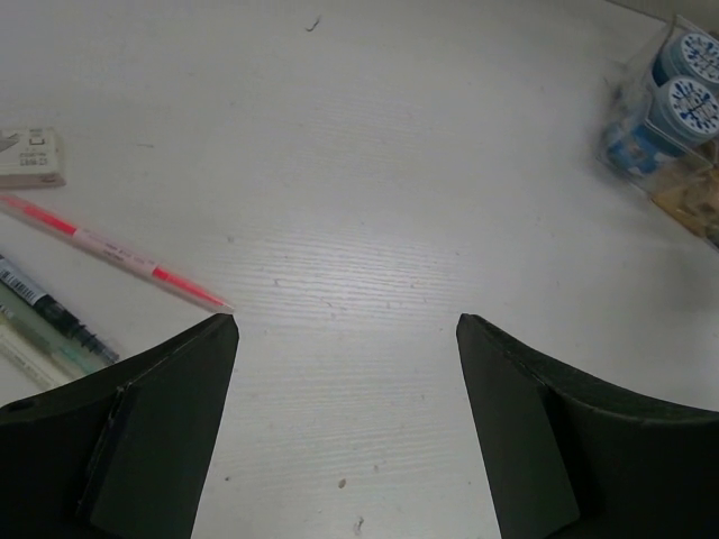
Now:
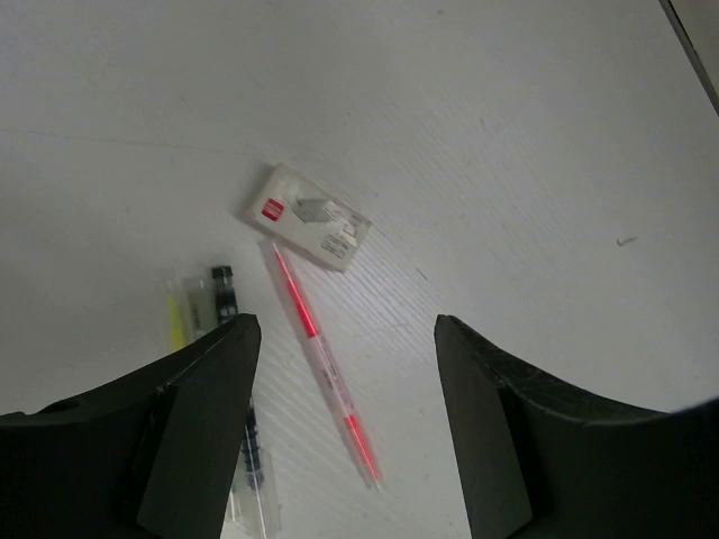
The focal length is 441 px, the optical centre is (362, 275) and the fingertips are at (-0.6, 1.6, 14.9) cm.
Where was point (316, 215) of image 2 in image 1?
out of view
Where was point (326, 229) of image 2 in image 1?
[15, 151]
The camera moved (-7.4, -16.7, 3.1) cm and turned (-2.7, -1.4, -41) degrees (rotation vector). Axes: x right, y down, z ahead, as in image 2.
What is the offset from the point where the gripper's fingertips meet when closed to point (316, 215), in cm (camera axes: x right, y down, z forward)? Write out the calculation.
In image 1: out of view, so can't triangulate
Estimated depth: about 21.0 cm
Right of the camera = (x - centre x) * depth / focal length = (316 - 362) * 21.0 / 441 = -2.2 cm
Down from the camera = (y - centre y) * depth / focal length = (215 - 275) * 21.0 / 441 = -2.9 cm
Offset = (right, down, depth) - fingertips = (-2.2, -2.9, 21.0) - (-0.6, 1.6, 14.9) = (-1.6, -4.5, 6.1) cm
Between the fingers? no
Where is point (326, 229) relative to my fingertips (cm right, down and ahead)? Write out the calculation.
In image 1: (15, 151)
Lens distortion: small
With the camera's turn undone = (15, 151) rotated by (2.7, 1.4, 41) degrees = (197, -65)
Disparity in y = -65 - 229 = -294 px
Pixels from centre = -65 - 275 = -340 px
Depth = (focal length * move down - pixels from centre * move ahead) / disparity = (441 * (-16.7) - (-340) * 3.1) / (-294) = (-7364.7 - (-1054)) / (-294) = -6310.7 / (-294) = 21.5 cm
Right of the camera = (x - centre x) * depth / focal length = (326 - 362) * 21.5 / 441 = -1.8 cm
Down from the camera = (y - centre y) * depth / focal length = (229 - 275) * 21.5 / 441 = -2.2 cm
Offset = (right, down, depth) - fingertips = (-1.8, -2.2, 21.5) - (-0.6, 1.6, 14.9) = (-1.2, -3.8, 6.6) cm
Between the fingers? no
